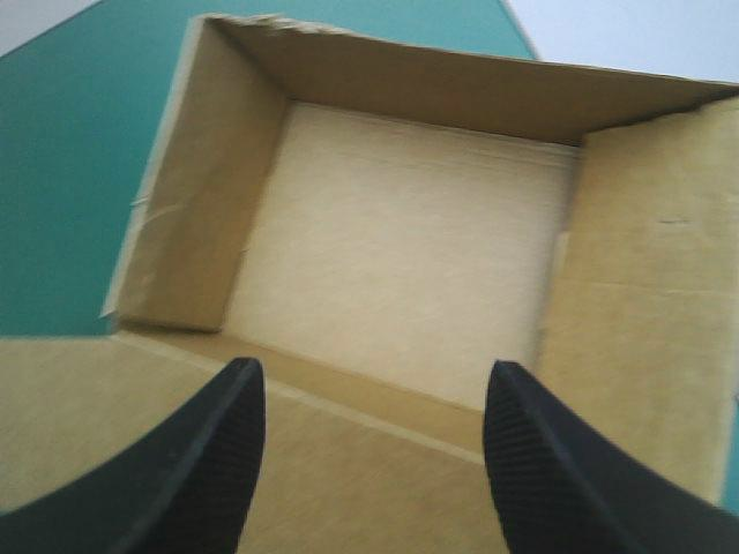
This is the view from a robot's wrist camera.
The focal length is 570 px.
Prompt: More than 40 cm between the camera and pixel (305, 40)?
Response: No

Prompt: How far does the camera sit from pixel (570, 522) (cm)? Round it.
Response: 8

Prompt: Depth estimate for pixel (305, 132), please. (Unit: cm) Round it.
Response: 42

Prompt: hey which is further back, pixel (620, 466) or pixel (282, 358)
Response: pixel (282, 358)

